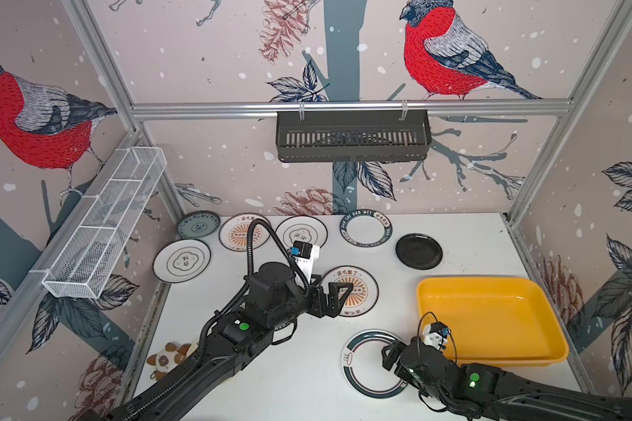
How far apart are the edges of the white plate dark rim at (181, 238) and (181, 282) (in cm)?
16.2
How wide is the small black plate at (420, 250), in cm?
14.9
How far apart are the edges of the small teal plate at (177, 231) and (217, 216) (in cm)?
14.6
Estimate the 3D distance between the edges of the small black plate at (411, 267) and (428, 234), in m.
0.125
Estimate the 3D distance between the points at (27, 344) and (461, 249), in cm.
113.0
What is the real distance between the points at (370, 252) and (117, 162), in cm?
75.3
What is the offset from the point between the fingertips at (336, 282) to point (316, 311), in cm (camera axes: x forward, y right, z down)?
-8.7, -4.1, 4.8
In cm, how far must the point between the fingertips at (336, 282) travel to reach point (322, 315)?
11.3
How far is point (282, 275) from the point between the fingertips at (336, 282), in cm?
19.9
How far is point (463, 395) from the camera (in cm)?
57.9
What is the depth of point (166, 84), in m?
0.902
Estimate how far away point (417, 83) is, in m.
0.927
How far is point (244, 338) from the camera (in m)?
0.550
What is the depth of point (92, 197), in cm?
77.7
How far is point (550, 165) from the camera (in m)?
1.059
